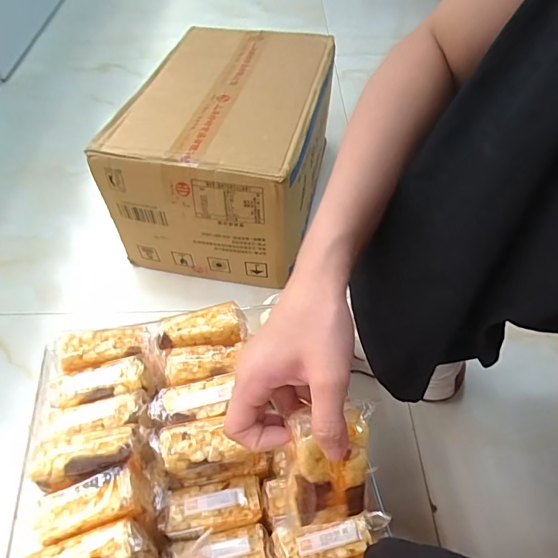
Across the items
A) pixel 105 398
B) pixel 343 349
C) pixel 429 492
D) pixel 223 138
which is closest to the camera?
pixel 343 349

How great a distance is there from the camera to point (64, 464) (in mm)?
327

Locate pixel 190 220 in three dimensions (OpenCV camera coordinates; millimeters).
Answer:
(-113, -75, 548)

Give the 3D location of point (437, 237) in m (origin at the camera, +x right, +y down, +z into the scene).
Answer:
(0.101, -0.027, 0.273)

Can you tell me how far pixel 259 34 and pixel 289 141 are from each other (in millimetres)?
292

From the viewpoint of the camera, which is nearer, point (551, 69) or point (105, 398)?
point (551, 69)

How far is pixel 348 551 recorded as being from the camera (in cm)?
34.2

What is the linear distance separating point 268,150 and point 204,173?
3.27 inches

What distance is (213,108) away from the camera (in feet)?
1.915

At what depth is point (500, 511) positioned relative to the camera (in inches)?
17.71

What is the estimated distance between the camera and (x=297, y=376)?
10.07 inches

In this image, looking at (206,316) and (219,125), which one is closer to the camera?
(206,316)

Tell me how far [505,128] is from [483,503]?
1.333 ft

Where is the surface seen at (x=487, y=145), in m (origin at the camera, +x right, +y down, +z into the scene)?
(0.112, -0.071, 0.231)

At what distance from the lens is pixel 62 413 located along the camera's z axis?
1.218 feet

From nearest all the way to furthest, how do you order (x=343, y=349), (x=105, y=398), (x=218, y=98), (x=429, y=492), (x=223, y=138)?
1. (x=343, y=349)
2. (x=105, y=398)
3. (x=429, y=492)
4. (x=223, y=138)
5. (x=218, y=98)

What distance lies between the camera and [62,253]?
67.8 cm

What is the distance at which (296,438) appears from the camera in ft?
0.868

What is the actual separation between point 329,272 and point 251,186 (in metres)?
0.263

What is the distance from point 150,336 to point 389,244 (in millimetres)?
239

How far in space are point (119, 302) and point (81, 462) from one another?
31.6 centimetres

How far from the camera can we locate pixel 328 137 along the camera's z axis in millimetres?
805

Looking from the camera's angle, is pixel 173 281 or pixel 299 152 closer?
pixel 299 152
